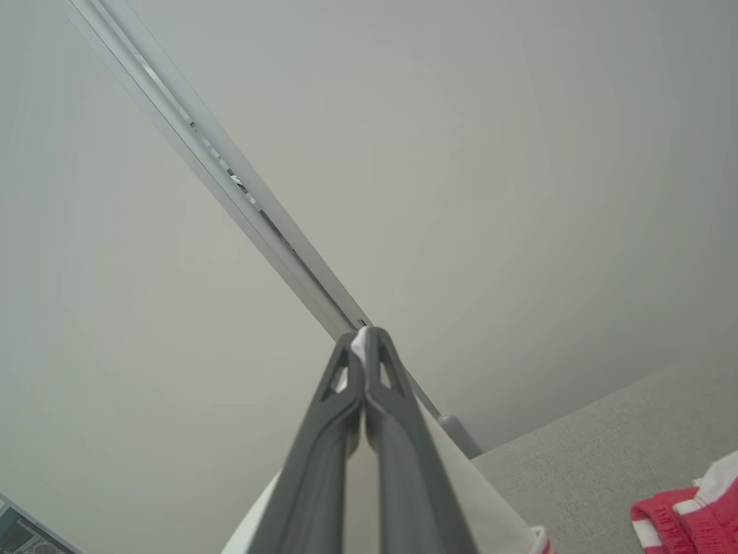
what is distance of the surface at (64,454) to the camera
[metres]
Around 0.621 metres.
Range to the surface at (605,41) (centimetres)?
Around 45.8 centimetres.
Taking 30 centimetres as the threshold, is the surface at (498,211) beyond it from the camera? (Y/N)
Y.
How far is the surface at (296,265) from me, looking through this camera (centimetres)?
Around 53.9 centimetres.
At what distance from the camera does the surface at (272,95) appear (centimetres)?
Around 47.2 centimetres.
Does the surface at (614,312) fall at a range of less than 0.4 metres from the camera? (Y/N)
N.
